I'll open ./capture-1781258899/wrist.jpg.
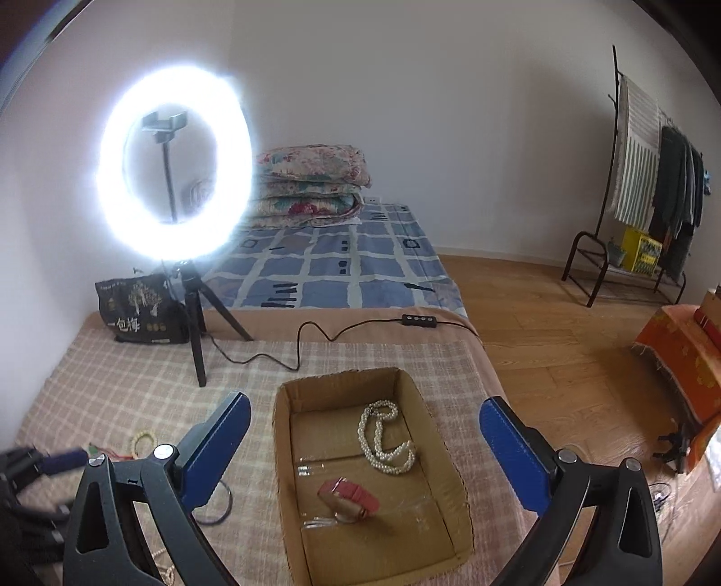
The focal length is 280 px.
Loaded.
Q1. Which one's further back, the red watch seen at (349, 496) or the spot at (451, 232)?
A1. spot at (451, 232)

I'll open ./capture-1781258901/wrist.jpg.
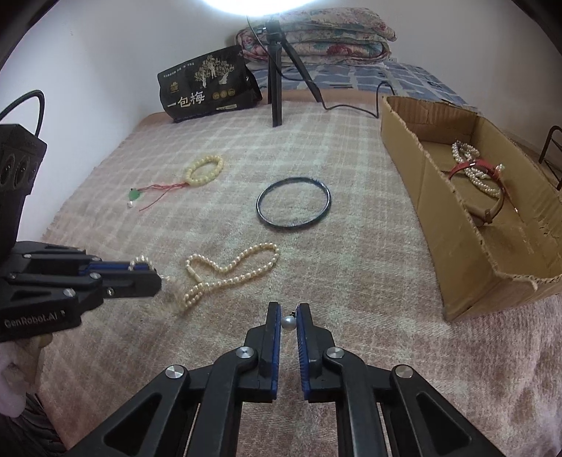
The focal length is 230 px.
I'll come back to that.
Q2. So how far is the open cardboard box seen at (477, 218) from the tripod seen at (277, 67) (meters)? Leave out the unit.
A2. 0.355

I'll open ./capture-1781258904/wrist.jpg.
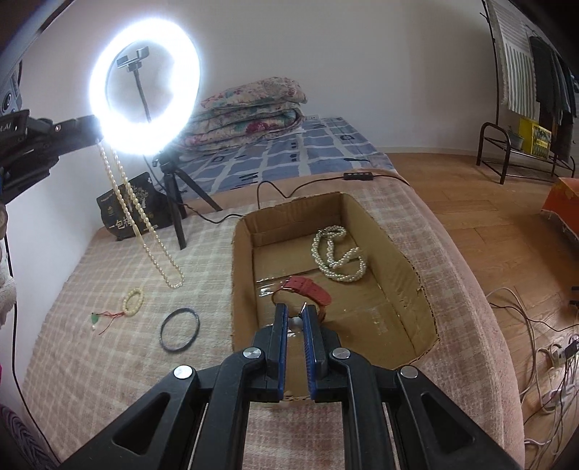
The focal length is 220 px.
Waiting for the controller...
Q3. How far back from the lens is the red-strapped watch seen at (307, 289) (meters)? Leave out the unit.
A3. 0.208

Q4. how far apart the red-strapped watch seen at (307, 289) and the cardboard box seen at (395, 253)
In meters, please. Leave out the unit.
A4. 0.103

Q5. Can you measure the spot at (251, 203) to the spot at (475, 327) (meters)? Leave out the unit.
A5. 0.467

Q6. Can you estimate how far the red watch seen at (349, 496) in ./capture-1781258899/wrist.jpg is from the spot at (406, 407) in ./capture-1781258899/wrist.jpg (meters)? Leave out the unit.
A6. 0.154

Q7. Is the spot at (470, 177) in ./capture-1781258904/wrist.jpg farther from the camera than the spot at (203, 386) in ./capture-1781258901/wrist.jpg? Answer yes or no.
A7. Yes

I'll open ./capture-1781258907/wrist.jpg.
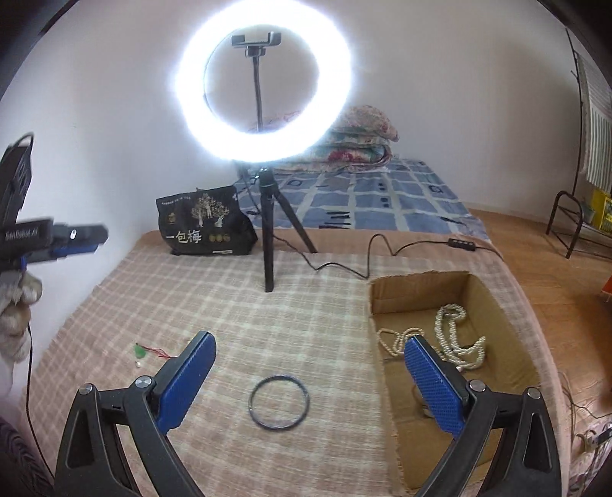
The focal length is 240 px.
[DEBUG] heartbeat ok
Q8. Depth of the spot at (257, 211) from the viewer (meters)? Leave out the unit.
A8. 0.708

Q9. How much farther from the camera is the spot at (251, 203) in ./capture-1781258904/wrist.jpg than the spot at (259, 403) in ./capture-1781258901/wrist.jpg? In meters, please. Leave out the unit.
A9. 0.378

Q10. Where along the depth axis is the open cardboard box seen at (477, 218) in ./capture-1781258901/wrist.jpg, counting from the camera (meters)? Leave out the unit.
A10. 0.147

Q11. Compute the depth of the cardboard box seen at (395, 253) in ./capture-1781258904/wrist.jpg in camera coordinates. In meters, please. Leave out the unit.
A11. 0.221

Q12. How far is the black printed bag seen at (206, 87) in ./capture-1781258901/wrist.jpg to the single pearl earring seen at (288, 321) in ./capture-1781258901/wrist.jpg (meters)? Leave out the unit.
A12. 0.497

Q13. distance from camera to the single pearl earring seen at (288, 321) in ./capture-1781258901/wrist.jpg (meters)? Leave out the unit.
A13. 0.116

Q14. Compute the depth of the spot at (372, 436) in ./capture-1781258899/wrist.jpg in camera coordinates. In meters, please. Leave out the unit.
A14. 0.334

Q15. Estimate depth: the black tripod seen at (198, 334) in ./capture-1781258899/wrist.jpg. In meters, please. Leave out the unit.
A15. 0.392

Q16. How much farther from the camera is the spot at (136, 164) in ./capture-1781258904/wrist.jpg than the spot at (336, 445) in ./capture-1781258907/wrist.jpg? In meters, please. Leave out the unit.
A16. 0.646

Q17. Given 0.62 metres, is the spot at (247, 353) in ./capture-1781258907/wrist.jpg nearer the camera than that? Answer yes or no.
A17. Yes

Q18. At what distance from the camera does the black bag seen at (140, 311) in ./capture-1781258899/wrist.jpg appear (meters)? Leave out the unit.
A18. 0.427

